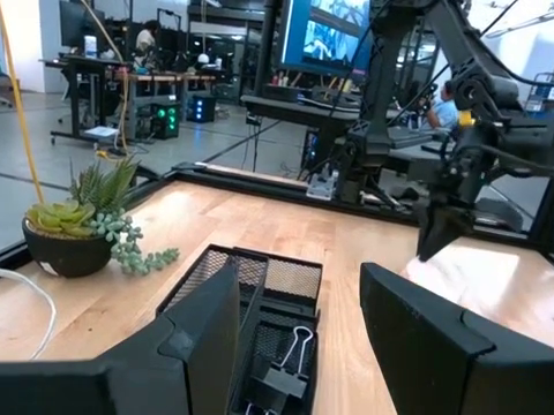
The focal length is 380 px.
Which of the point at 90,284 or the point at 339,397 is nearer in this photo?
the point at 339,397

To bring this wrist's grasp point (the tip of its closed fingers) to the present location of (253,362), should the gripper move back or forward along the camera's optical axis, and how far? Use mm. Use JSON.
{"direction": "forward", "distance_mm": 203}

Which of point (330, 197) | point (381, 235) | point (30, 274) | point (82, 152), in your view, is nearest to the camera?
point (30, 274)

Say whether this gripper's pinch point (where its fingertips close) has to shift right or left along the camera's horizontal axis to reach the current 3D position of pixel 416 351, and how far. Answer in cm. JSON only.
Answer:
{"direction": "right", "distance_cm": 2.2}

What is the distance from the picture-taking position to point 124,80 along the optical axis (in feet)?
13.005

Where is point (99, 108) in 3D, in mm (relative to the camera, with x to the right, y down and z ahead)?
(-1958, -1089, 4037)

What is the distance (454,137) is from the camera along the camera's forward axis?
53.6 centimetres

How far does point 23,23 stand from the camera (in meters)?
4.463

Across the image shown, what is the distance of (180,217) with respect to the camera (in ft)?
2.003

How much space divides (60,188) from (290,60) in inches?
89.29

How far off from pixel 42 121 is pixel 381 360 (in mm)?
5225

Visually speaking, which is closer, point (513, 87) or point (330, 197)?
point (513, 87)

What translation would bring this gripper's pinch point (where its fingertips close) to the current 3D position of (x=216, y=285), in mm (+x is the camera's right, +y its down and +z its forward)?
(-20, -1, -20)

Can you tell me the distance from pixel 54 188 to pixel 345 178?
272.5cm

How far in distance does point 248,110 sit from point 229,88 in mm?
3774

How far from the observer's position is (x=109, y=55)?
382.2 cm

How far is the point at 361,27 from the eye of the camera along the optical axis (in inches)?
61.85

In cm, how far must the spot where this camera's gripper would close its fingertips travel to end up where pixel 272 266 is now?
32.2

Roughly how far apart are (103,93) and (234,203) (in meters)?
3.945

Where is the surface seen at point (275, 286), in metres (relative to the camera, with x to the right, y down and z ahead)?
(-0.003, 0.092, 0.436)

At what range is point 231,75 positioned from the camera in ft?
16.291

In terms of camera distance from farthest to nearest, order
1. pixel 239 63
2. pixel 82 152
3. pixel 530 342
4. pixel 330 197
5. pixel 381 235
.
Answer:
pixel 239 63
pixel 82 152
pixel 330 197
pixel 381 235
pixel 530 342

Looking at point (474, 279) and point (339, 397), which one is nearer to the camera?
point (339, 397)

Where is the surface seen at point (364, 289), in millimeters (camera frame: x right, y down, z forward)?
(24, 23, 103)

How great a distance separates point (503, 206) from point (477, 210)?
3.0 cm

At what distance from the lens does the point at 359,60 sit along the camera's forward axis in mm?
1547

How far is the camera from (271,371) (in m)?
0.299
